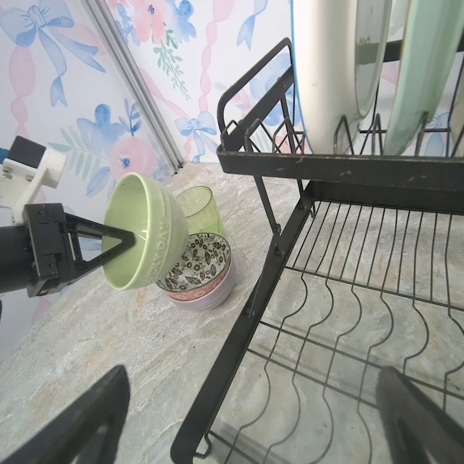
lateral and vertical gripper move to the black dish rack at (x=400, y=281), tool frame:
Right 7.9 in; down 4.8 in.
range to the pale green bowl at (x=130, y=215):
12.4 in.
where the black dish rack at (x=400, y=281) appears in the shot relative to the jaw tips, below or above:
Above.
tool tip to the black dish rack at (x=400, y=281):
12.5 in.
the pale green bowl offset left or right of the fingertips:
Left 5.7 in.
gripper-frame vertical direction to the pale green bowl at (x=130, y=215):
Down.
